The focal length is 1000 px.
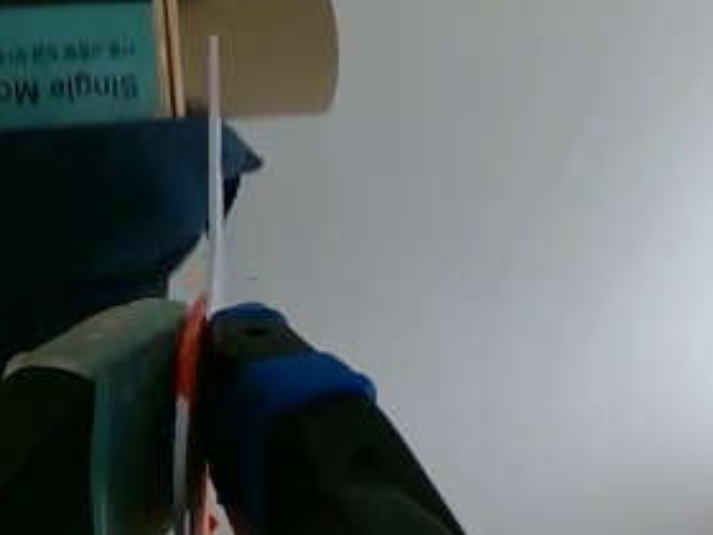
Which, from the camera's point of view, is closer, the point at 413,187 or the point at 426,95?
the point at 426,95

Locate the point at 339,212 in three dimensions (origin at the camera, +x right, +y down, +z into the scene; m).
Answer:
(-0.024, -0.072, 1.339)

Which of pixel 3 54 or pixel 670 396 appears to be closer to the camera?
pixel 3 54

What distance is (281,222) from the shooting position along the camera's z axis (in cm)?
135.1

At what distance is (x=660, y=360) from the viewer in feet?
5.578

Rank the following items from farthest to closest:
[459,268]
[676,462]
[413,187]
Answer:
[676,462]
[459,268]
[413,187]

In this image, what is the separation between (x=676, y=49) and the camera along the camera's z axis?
1.139 m

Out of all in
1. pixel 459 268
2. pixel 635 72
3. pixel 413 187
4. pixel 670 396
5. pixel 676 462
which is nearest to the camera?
pixel 635 72

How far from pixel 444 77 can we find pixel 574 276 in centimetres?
46.5

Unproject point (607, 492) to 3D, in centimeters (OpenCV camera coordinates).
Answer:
(53.4, 48.3, 214.3)

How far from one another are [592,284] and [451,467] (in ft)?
2.128

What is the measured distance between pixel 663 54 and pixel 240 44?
0.689 m

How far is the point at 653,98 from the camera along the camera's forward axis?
119.8 centimetres

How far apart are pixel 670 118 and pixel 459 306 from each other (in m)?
0.453

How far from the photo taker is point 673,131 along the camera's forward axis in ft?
4.084

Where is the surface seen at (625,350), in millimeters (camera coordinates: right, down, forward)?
(440, 137, 1664)

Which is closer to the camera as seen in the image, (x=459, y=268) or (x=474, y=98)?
(x=474, y=98)

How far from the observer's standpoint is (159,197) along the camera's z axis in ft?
1.835

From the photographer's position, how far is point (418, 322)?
1.573m

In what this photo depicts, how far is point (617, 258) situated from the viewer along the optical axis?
1.459 metres

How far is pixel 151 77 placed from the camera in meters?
0.562

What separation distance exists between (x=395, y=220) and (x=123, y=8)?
83.3 centimetres

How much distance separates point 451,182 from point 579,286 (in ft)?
1.070
